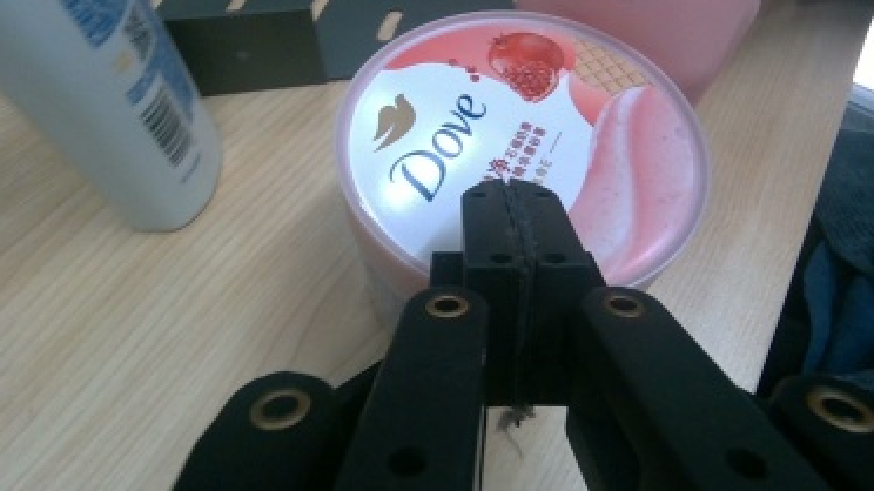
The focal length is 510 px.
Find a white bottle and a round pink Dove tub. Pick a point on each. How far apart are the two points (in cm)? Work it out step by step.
White bottle: pixel (90, 69), depth ≈ 13.4 cm
Round pink Dove tub: pixel (522, 158), depth ≈ 11.5 cm
Difference across the image ≈ 11.5 cm
Depth difference = 13.4 - 11.5 = 1.9 cm
Total distance = sqrt(difference across the image^2 + depth difference^2) = sqrt(11.5^2 + 1.9^2) = 11.7 cm
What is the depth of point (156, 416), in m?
0.156
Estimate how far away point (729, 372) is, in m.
0.171
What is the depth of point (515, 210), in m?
0.096
